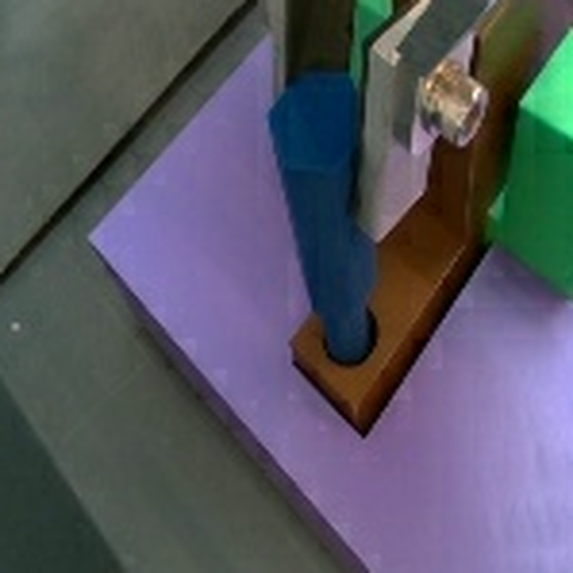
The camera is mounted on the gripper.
So how far away from us is the surface at (486, 28) in this picture, in centimeters?
15.1
Can you tell how far the surface at (371, 540) is from the camera, in centimeters?
18.6
What's the camera-distance offset of the surface at (94, 548) beyond the surface at (309, 478), in centimeters?
5.0
What distance is the surface at (298, 367) from the camera at, in centimeters?
21.3
